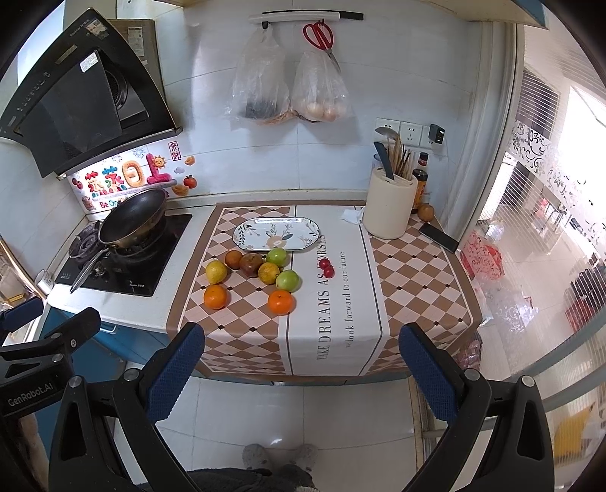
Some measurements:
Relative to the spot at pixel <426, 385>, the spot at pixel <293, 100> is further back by 50.7 cm.
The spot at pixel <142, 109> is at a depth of 51.3 cm.
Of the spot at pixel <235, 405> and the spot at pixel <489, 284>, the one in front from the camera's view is the spot at pixel <489, 284>.
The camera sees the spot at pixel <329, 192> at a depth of 88.1 cm.
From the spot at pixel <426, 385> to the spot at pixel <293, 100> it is 72.7 cm.
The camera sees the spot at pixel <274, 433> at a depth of 92.5 cm.
